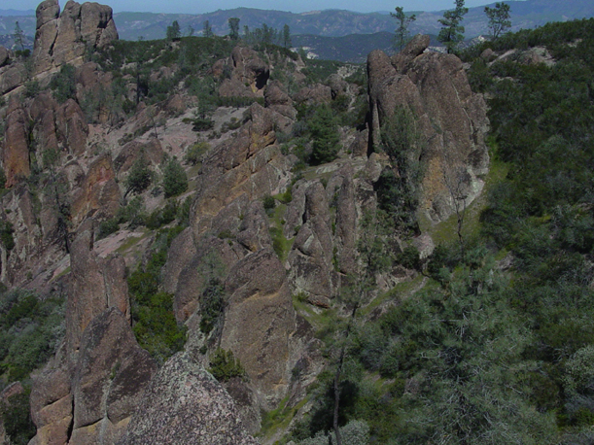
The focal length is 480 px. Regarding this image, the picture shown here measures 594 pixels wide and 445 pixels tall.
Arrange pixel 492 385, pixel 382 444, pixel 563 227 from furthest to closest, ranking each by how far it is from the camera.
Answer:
pixel 563 227
pixel 382 444
pixel 492 385

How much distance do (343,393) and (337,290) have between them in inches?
345

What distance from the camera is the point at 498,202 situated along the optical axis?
1304 inches

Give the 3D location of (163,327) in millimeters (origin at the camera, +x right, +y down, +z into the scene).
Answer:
(-9171, 7286, 33401)

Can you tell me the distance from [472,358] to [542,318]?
10.9 m

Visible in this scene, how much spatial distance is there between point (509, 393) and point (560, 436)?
2.80 meters

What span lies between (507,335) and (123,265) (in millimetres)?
25187

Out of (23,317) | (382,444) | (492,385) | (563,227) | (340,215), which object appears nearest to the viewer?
(492,385)

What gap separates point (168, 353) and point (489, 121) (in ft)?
101

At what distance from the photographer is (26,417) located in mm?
25928

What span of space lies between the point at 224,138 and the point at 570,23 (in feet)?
146

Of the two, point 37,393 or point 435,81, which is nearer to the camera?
point 37,393

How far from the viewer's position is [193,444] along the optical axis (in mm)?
6975

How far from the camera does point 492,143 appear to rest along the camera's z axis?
127ft

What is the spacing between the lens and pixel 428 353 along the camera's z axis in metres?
13.4

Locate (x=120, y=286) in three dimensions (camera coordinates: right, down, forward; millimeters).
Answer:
(-11202, 4048, 30851)

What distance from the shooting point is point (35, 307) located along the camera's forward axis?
45089 millimetres

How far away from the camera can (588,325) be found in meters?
19.0

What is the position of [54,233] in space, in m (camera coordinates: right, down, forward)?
(-29.10, 1.37, 58.94)

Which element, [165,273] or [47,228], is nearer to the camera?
[165,273]

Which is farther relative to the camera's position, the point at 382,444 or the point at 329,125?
the point at 329,125

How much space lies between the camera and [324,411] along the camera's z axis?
24.0m

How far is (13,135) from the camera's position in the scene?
69473 mm
